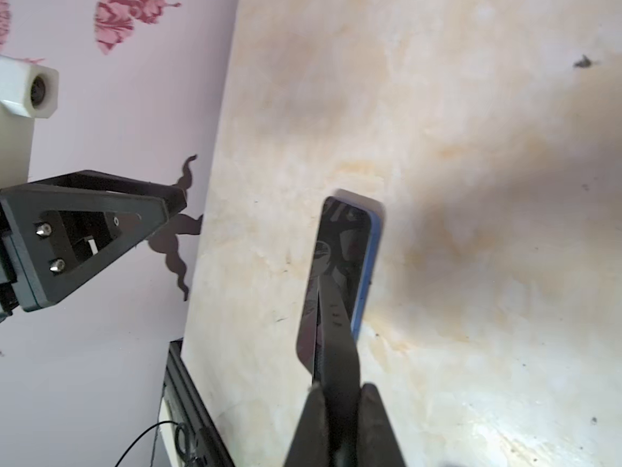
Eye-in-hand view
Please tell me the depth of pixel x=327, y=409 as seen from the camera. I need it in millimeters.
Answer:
The camera is 86 mm from pixel x=327, y=409.
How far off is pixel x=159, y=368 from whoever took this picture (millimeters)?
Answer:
Somewhere near 729 mm.
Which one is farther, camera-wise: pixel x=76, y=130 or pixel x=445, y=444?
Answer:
Pixel x=76, y=130 is further away.
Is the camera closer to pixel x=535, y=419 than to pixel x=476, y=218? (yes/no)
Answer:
yes
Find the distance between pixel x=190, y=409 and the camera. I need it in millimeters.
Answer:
Roughly 582 mm.
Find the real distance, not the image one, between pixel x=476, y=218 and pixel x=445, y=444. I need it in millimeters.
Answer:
Approximately 130 mm.
